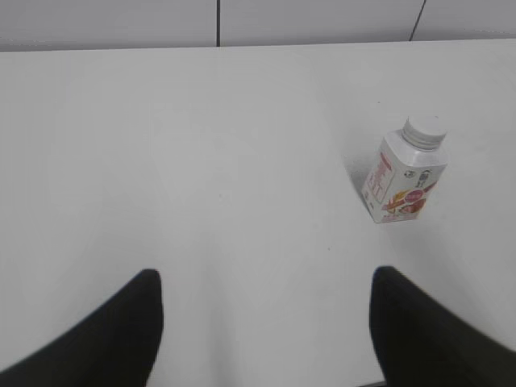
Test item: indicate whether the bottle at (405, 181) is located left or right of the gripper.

Right.

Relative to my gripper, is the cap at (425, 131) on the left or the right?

Right.

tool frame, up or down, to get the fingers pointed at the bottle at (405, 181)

Down.

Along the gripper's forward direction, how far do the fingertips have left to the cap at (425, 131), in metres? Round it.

0.27 metres.

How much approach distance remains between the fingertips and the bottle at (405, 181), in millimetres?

279 millimetres.

